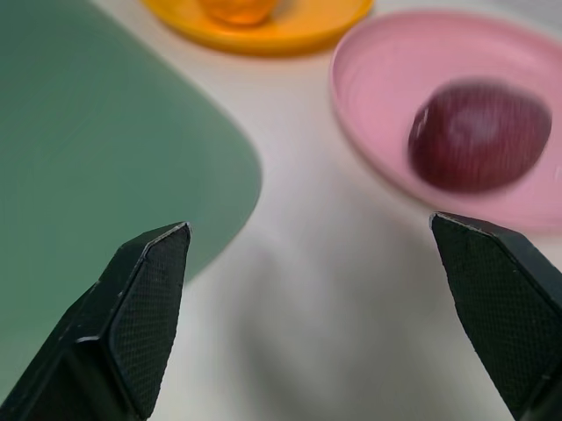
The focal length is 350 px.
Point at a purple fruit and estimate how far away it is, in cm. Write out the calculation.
Pixel: (478, 137)
Opposite edges: (460, 192), (496, 82)
Size in pixels = sqrt((496 - 460)^2 + (192 - 82)^2) = 116 px
True size: about 5.5 cm
Distance = focal length * true size / size in pixels = 350 * 5.5 / 116 = 16.6 cm
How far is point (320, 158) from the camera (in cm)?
20.4
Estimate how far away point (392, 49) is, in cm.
25.5
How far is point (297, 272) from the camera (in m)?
0.164
